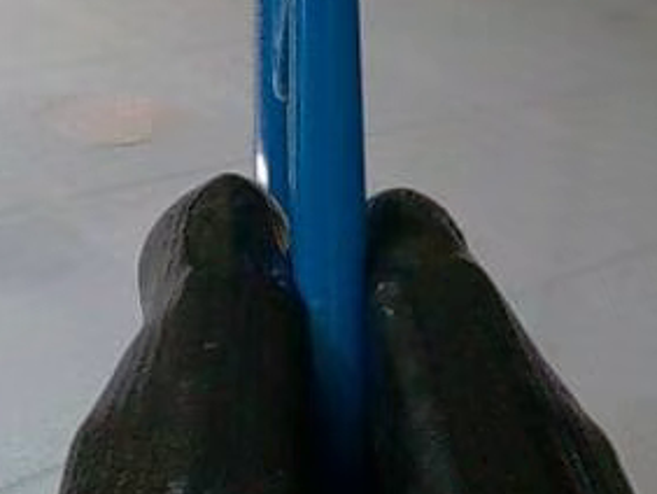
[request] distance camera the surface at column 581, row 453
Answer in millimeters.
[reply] approx. 65 millimeters
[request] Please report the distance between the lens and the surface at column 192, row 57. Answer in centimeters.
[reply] approx. 37.1 centimeters
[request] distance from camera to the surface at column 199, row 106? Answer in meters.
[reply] approx. 0.331 meters
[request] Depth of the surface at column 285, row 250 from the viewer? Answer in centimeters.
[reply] approx. 8.2 centimeters
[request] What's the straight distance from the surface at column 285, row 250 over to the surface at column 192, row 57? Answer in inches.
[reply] approx. 11.9 inches
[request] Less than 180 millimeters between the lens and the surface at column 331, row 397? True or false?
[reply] true
